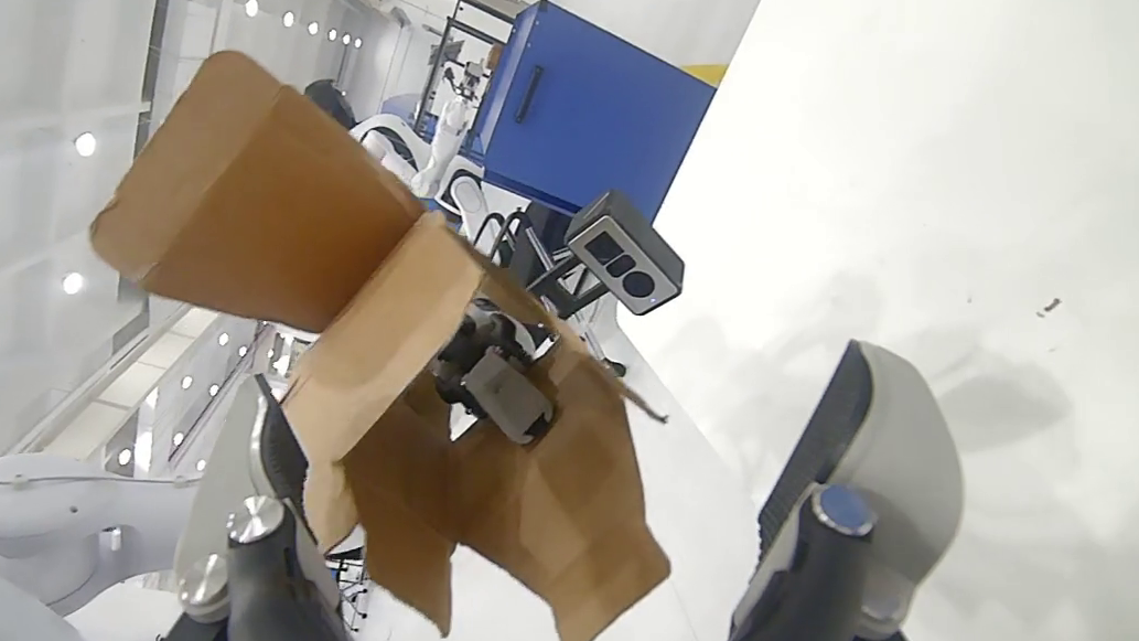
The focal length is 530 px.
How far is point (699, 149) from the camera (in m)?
0.65
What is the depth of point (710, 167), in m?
0.61
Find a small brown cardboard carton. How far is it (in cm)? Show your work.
Pixel: (222, 216)
Opposite edges: (135, 164), (633, 602)
Apparent size = √((633 − 135)² + (602 − 164)²) = 663 px
True size ≈ 19.4 cm
Distance from the camera = focal length × true size / apparent size = 530 × 19.4 / 663 = 15.5 cm
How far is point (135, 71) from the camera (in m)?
4.62
